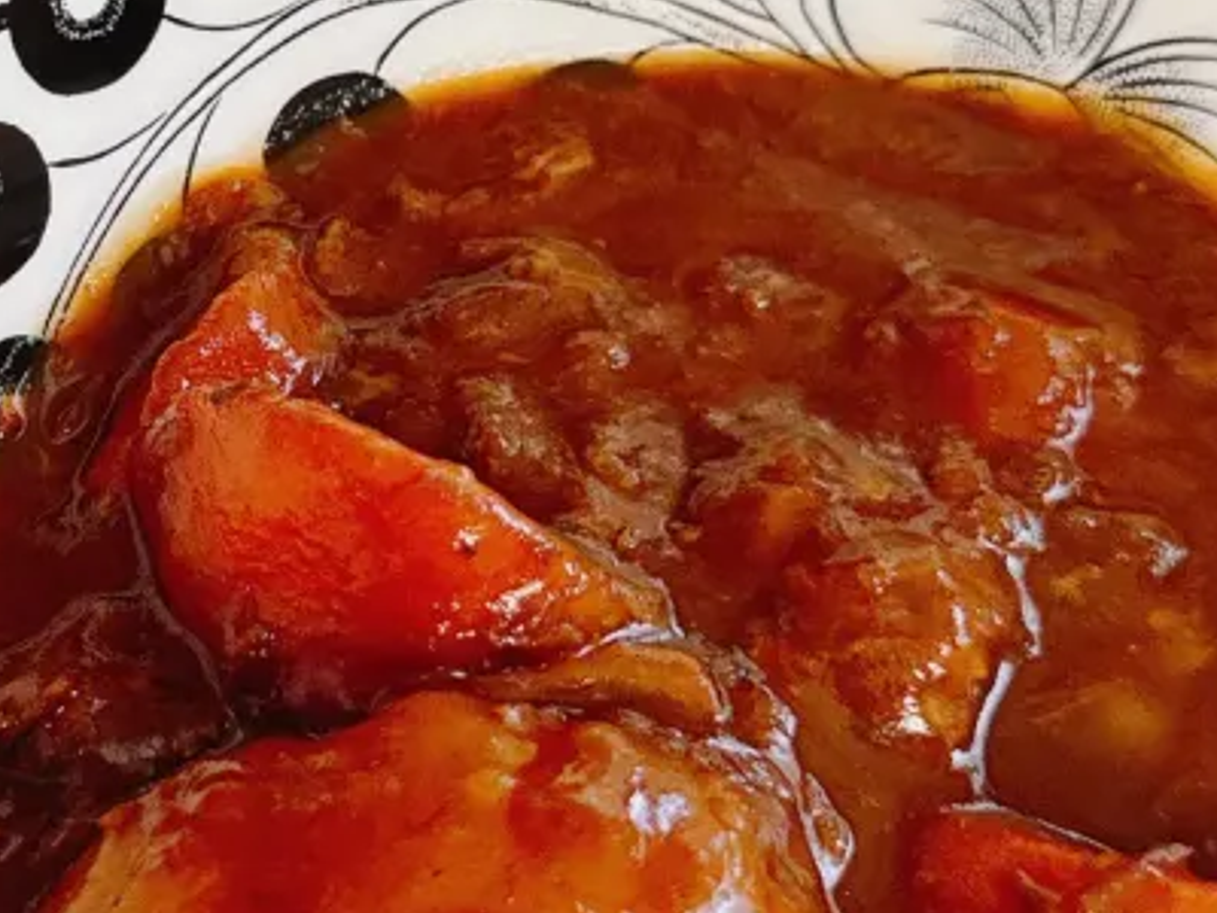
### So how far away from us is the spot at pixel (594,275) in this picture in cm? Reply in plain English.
It's about 30.8 centimeters away.

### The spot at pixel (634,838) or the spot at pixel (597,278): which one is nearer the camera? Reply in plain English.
The spot at pixel (634,838) is the nearer one.

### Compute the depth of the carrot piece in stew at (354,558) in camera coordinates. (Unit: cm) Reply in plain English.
I'd say 28.5 centimeters.

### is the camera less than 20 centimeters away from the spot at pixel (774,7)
no

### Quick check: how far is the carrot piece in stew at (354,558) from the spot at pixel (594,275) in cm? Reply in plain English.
About 3.6 centimeters apart.

